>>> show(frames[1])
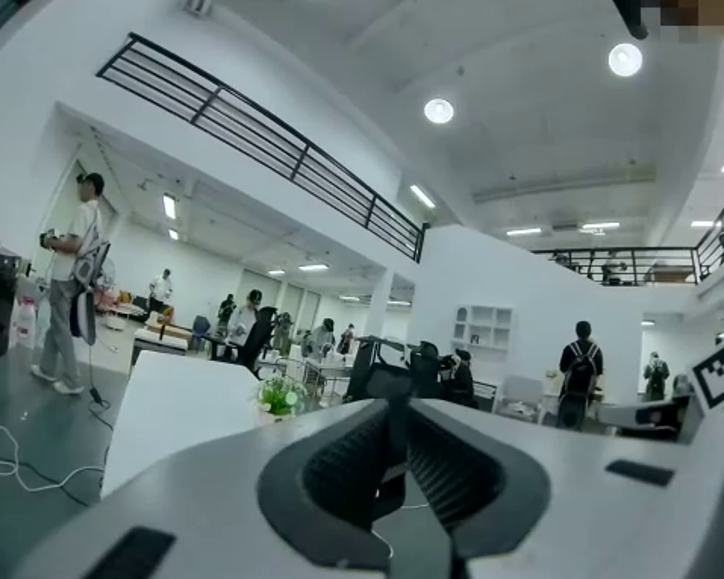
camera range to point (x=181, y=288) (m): 5.40
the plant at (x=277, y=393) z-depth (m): 0.67
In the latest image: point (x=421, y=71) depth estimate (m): 3.33
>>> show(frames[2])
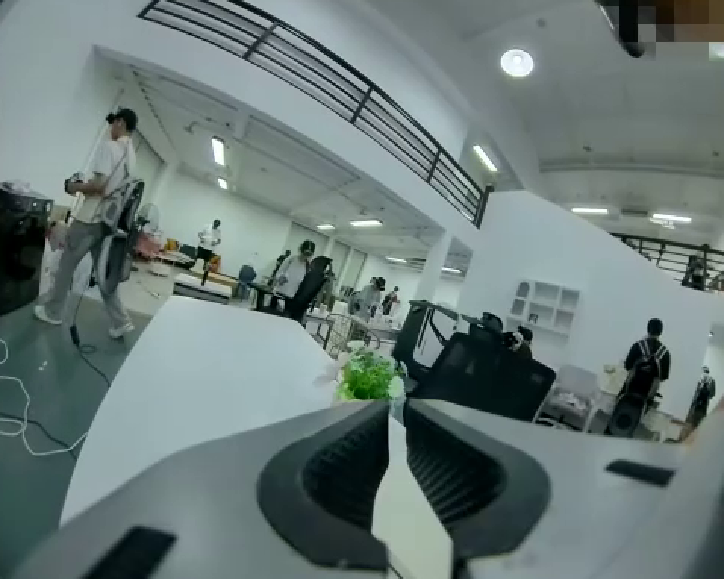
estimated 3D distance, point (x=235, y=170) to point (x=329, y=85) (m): 3.23
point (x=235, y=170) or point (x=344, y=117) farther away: point (x=235, y=170)
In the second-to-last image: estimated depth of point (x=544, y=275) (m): 2.88
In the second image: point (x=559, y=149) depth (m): 3.93
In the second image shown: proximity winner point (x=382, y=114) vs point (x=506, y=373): point (x=506, y=373)
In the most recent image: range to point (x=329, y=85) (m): 2.35
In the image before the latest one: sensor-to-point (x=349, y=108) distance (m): 3.57
